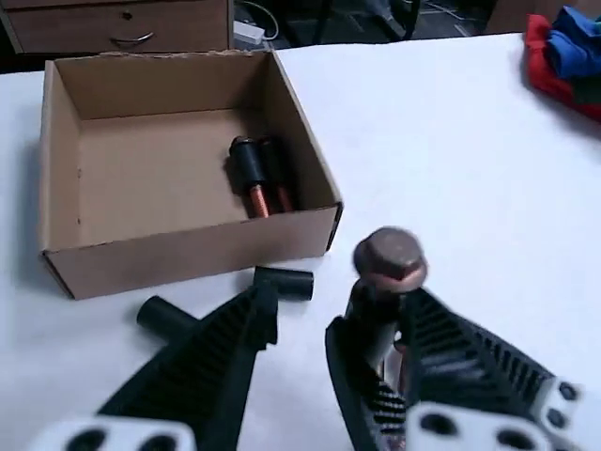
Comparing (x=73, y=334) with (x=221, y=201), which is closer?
(x=73, y=334)

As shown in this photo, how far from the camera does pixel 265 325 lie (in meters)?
0.119

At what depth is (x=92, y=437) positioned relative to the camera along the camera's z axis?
7.2cm

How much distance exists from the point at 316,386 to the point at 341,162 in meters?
0.179

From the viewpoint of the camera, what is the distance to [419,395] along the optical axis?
3.28 inches

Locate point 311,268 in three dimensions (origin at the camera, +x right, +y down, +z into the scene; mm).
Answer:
(7, 28, 276)

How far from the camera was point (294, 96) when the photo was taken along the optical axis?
1.056 ft

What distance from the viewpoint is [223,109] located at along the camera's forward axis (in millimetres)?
395

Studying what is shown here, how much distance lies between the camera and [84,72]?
0.340 metres

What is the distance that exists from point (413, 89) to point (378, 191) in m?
0.147

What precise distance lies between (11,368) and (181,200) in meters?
0.149

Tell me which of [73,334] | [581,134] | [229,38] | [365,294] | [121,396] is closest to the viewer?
[121,396]

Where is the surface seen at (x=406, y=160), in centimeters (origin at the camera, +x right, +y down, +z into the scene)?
(8.6, -5.4, 35.0)

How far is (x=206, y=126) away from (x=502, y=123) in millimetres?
272

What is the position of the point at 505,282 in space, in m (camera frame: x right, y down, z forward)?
(0.137, 0.038, 0.286)

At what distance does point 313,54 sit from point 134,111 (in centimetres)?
18.2

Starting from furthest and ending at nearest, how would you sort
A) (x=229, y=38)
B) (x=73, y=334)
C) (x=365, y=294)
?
(x=229, y=38)
(x=73, y=334)
(x=365, y=294)

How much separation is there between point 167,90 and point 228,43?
3.182 ft

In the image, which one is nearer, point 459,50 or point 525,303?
point 525,303

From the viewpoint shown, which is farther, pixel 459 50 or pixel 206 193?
pixel 459 50

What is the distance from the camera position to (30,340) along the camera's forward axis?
22.3 centimetres

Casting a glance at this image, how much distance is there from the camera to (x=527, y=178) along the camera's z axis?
35.2cm

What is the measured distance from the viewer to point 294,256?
0.933ft
